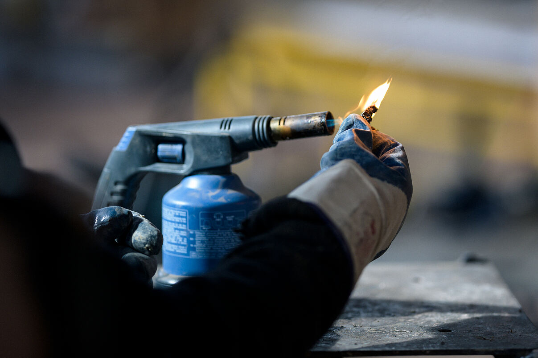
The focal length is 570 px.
- breadth of the brass torch nozzle @ 301,126: 0.022 m
- larger object (the brass torch nozzle @ 301,126 vs the gas cylinder): the gas cylinder
- true distance the gas cylinder @ 202,224 to the brass torch nozzle @ 301,126: 0.137 m
- the gas cylinder observed depth: 0.555 m
